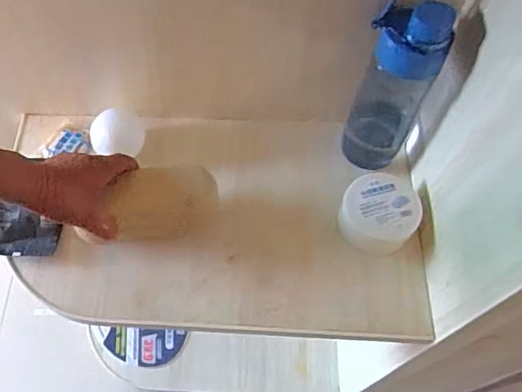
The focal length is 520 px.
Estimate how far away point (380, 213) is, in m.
0.564
